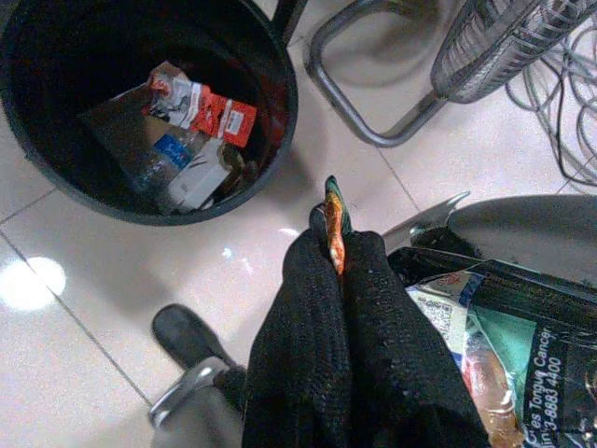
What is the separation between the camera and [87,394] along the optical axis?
533 mm

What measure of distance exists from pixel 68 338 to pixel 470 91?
64.2 centimetres

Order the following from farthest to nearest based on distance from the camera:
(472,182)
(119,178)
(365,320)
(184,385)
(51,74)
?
(472,182) → (119,178) → (51,74) → (184,385) → (365,320)

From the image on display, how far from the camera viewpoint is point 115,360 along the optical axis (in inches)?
21.43

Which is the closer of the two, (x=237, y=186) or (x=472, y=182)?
(x=237, y=186)

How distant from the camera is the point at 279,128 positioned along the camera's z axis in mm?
432

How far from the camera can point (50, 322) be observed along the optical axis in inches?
20.65

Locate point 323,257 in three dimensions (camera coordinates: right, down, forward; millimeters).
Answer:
(4, 7, 78)

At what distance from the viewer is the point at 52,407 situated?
0.521 meters

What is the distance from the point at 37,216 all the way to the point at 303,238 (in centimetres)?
57.3

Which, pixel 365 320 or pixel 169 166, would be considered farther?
pixel 169 166

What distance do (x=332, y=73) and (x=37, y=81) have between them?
45.7 cm

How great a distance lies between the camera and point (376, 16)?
69.5cm

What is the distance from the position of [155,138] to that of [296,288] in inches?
20.59

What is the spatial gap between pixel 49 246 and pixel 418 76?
0.695 m

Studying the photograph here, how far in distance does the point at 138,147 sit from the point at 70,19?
18.0 cm

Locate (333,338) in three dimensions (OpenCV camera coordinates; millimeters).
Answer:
(5, 18, 60)

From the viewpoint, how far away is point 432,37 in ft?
2.445

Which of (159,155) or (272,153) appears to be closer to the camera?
(272,153)

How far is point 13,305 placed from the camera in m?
0.513

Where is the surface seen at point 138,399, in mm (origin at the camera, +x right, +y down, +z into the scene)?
(-240, 258, 551)

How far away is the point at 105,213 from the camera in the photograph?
0.333 metres

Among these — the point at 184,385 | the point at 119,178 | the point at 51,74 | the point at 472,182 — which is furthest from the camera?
the point at 472,182
